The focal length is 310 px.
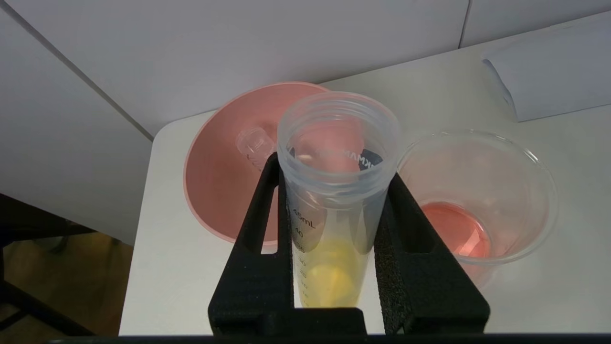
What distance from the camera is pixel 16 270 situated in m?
1.283

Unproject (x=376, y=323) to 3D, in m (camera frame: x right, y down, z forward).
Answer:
(0.058, 0.120, 0.240)

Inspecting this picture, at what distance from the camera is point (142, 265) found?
1.015ft

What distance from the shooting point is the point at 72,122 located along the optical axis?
384 mm

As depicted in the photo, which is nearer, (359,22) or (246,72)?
(359,22)

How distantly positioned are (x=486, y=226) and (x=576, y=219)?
0.218ft

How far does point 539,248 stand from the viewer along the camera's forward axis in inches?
9.27

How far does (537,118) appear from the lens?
286 millimetres

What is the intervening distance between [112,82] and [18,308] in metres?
0.730

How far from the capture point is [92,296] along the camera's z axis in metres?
1.144

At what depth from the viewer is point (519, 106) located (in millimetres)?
295

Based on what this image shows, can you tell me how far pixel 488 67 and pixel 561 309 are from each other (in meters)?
0.237

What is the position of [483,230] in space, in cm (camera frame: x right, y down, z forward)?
(14.8, 4.9, 24.9)

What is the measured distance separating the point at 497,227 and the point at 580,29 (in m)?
0.246

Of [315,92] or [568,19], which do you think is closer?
[315,92]

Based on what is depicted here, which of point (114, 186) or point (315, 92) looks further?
point (114, 186)

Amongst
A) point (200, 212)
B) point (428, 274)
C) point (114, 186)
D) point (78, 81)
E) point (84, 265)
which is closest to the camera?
point (428, 274)

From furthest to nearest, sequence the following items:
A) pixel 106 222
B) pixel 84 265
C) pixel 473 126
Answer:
pixel 84 265
pixel 106 222
pixel 473 126

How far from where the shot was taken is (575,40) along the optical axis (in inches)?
12.38

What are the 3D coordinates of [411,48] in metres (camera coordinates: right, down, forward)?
(0.123, -0.137, 0.347)

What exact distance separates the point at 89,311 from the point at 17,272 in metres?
0.444

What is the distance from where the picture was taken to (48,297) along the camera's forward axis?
1184mm

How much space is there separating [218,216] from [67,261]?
1.374 metres
